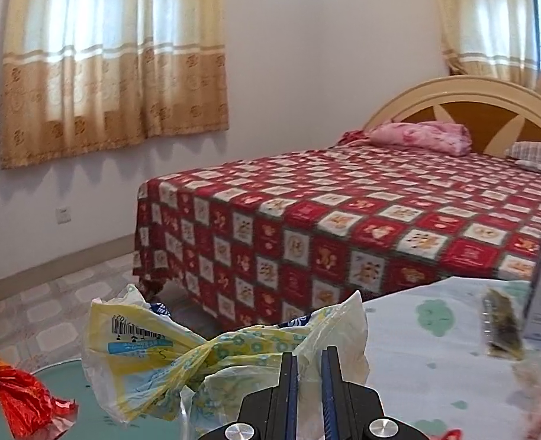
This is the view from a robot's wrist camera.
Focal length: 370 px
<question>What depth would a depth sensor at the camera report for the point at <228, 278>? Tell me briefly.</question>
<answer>Somewhere near 110cm.</answer>
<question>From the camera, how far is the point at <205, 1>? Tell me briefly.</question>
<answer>221cm or so.</answer>
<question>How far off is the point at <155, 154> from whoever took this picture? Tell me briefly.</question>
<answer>Depth: 229cm.</answer>
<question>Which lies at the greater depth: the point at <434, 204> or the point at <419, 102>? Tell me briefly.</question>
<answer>The point at <419, 102> is deeper.</answer>
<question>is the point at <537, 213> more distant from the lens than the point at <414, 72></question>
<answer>no</answer>
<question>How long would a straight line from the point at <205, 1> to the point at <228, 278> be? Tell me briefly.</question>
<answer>Best guess: 207cm.</answer>
